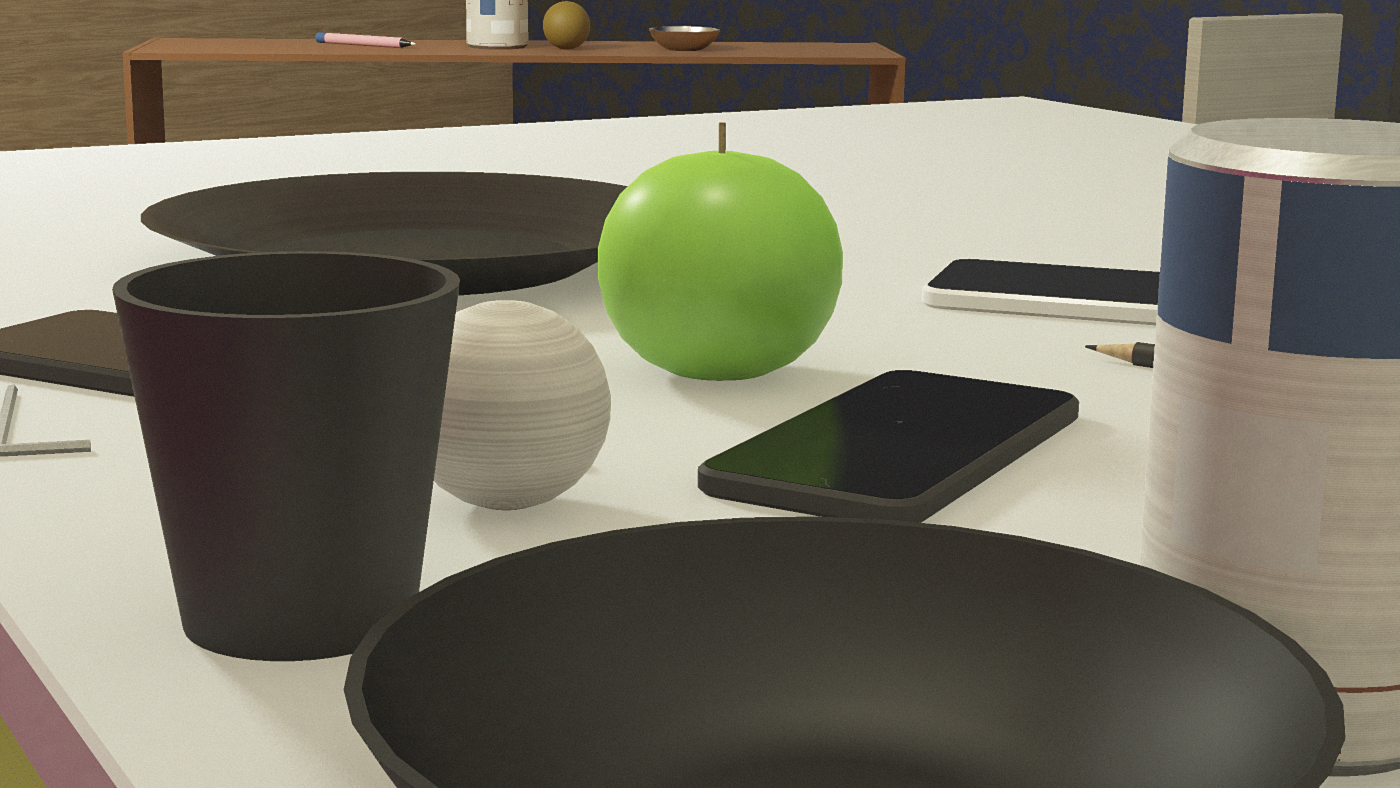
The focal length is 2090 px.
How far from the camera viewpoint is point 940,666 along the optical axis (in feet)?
1.393

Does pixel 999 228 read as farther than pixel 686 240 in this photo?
Yes

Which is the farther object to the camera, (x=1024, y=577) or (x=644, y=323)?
(x=644, y=323)

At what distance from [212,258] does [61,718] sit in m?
0.115

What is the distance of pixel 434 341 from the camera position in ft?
1.500

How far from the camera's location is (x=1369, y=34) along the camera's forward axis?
12.610 feet

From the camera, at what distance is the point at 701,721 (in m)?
0.415

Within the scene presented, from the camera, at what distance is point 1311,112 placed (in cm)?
388.3

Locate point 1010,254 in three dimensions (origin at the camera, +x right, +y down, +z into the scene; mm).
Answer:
(142, -64, 957)

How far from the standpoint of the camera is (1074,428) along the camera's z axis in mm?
662

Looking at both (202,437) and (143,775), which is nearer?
(143,775)

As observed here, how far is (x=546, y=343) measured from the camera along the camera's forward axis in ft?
1.798

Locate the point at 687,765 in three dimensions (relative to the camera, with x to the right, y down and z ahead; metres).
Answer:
(-0.002, 0.071, 0.402)

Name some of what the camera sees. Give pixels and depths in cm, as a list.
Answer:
- cup (290, 438): 44.2 cm
- plate (406, 221): 98.3 cm

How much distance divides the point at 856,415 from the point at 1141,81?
366.9 centimetres

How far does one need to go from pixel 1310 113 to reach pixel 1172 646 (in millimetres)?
3678

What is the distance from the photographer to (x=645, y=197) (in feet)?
2.261

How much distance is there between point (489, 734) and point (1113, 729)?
4.63 inches
